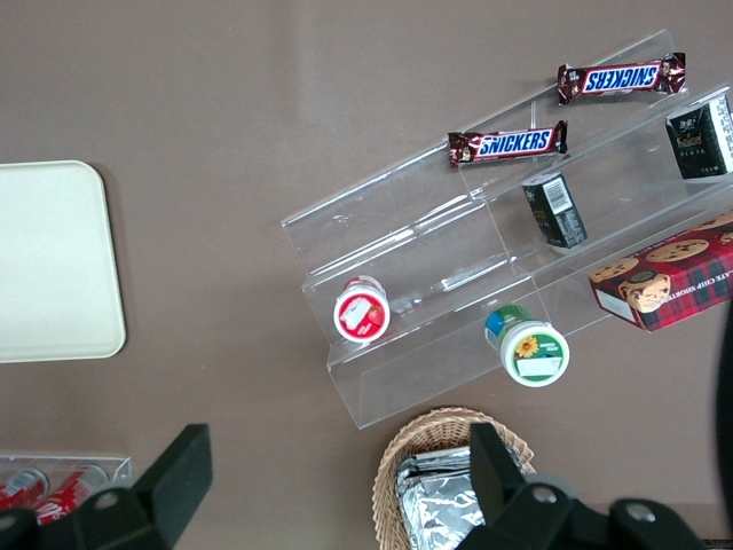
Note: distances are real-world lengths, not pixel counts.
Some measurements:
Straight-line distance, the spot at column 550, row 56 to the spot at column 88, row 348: 682 mm.
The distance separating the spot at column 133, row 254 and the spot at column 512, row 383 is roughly 518 mm.
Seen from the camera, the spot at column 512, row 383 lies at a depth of 603 mm.
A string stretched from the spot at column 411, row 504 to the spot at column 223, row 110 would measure 515 mm.
